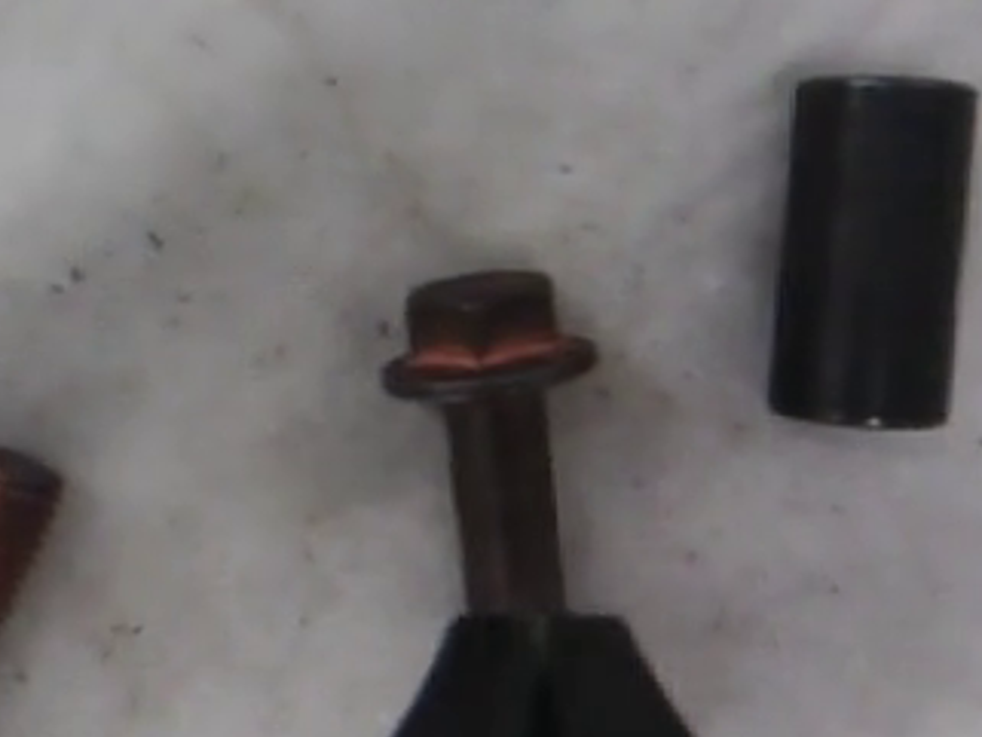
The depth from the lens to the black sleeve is 145 mm.
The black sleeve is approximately 17 mm in width.
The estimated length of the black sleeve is 34 mm.
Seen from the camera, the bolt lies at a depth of 139 mm.
